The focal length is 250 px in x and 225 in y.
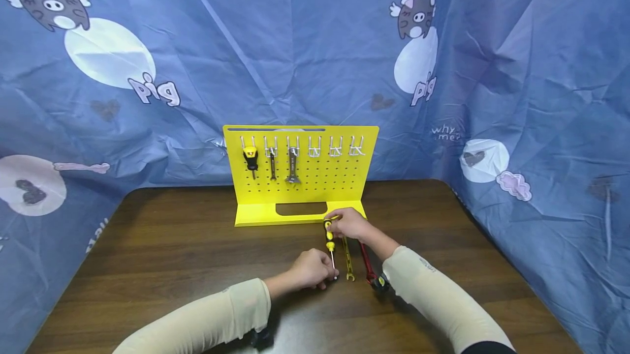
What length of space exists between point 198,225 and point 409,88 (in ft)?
2.065

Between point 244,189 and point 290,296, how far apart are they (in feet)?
1.033

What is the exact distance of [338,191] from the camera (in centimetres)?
71.3

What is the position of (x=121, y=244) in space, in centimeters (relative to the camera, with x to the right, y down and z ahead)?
(-45.7, 17.2, 57.7)

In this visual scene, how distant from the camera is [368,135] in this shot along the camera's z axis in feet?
1.970

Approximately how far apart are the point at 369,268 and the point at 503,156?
441 mm

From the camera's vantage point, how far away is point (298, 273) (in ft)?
1.520

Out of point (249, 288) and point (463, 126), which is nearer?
point (249, 288)

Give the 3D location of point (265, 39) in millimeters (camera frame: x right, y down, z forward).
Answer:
(-91, -271, 437)

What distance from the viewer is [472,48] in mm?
532

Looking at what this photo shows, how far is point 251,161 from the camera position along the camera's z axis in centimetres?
57.2

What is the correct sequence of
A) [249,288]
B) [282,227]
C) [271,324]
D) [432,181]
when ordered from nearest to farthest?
[249,288]
[271,324]
[282,227]
[432,181]

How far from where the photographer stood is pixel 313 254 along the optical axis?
20.11 inches

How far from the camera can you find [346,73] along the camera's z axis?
20.47 inches

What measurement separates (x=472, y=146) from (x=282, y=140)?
1.598ft

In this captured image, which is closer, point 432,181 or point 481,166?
point 481,166

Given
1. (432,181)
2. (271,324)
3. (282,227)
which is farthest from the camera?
(432,181)

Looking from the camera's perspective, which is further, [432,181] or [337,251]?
[432,181]

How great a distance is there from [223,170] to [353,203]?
0.385m

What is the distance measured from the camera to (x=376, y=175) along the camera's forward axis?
815 millimetres

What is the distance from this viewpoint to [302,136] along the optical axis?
0.580m

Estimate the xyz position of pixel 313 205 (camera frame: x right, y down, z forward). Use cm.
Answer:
(-1.1, 9.3, 73.9)

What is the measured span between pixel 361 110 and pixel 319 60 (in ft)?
0.544
